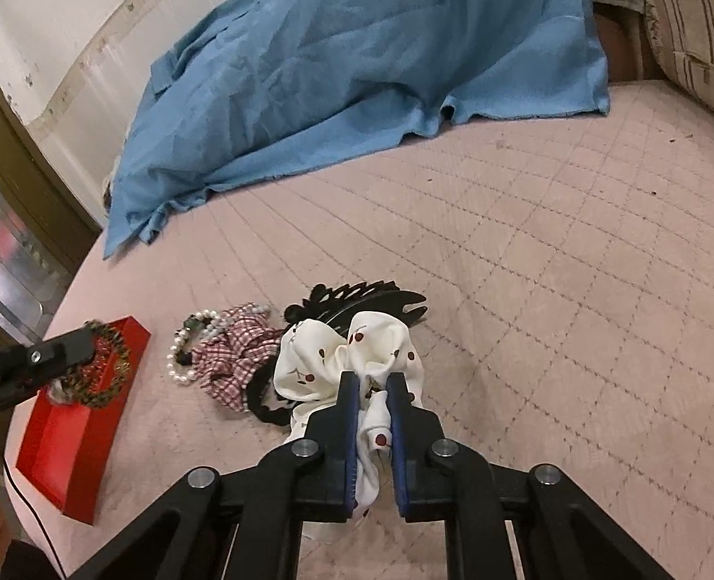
Depth to the spot at column 184, row 59, please. Report lengths in mm. Answer: approx. 600 millimetres
Looking at this photo, what's the depth of the spot at column 462, row 191? Report lengths in mm. Answer: approx. 282 millimetres
Tell me which of the spot at column 435, row 76 and the spot at column 484, row 263 is more distant from the lens. Answer: the spot at column 435, row 76
How far does the spot at column 200, row 463 sit from the spot at column 184, row 59? Report lengths in mm. Answer: approx. 855 millimetres
Is the spot at column 194, row 483 more remote from the camera than the spot at column 200, row 463? Yes or no? Answer: no
Estimate depth: the spot at column 131, row 280. Report lengths in mm. Answer: approx. 472 millimetres
Please compute the straight-line distance between the spot at column 435, row 76 and the spot at column 462, row 191. Report lengths in mm. Answer: approx. 220 millimetres
how far away is the spot at column 484, row 263 from the spot at column 194, row 483
Report lengths in mm. Answer: approx. 214 millimetres
